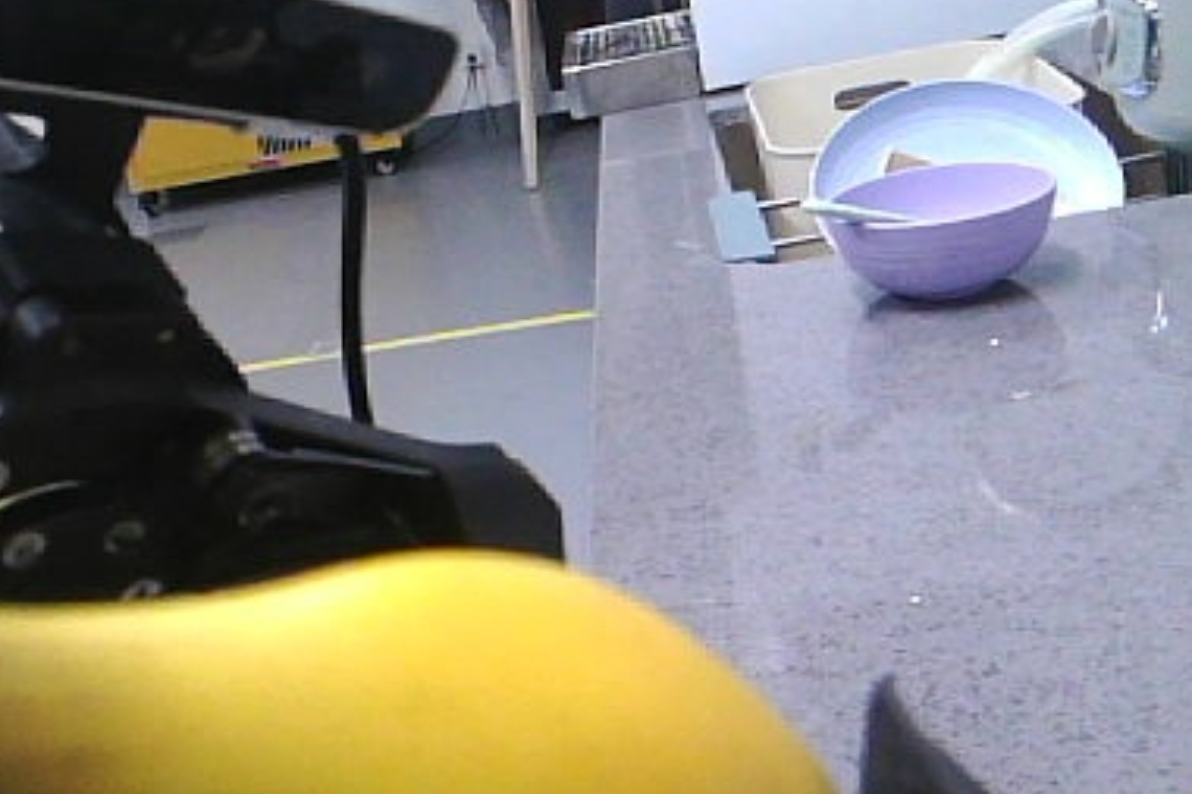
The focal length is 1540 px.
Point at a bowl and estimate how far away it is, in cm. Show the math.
Pixel: (977, 227)
Endpoints: (823, 232), (1046, 232)
Apparent size = 1046 - 823 = 223 px
Real size ~ 12.2 cm
Distance from the camera = focal length * real size / apparent size = 1540 * 12.2 / 223 = 84.3 cm
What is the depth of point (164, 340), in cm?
18.6
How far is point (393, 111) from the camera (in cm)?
19.9
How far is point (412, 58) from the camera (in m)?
0.192
